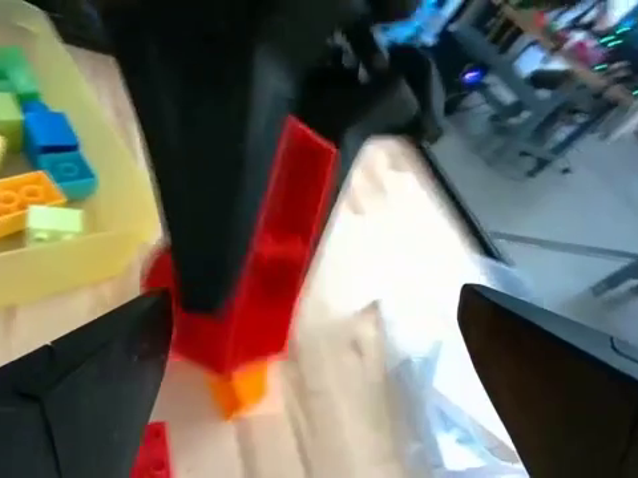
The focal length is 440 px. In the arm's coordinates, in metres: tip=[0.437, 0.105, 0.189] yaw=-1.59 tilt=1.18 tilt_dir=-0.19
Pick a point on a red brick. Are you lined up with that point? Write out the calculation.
Red brick: pixel (278, 252)
Where the gripper would land if lowered vertically: below the picture
Offset right in the picture ≈ -0.013 m
Offset up in the picture ≈ 0.017 m
Picture right, in the arm's axes = (cos(yaw), sin(yaw)) = (cos(-1.59), sin(-1.59)) = (-0.019, -1.000)
Picture up, in the arm's axes = (-sin(yaw), cos(yaw)) = (1.000, -0.019)
Move = offset right × picture right + offset up × picture up = -0.013 × (-0.019, -1.000) + 0.017 × (1.000, -0.019) = (0.017, 0.013) m
New position = tip + move = (0.437, 0.105) + (0.017, 0.013) = (0.454, 0.118) m
Length of the move = √(0.017² + 0.013²) = 0.021 m
Lined up (within 0.02 m)? 0.021 ≥ 0.02, so no
